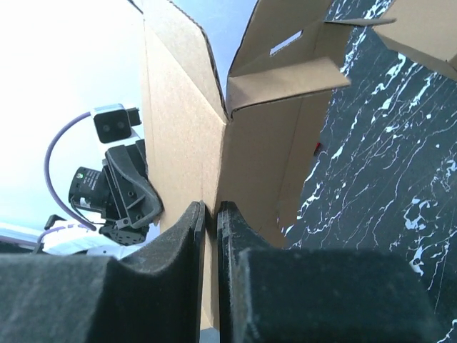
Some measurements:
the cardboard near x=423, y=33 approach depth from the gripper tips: 11.3 in
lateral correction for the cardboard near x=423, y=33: right
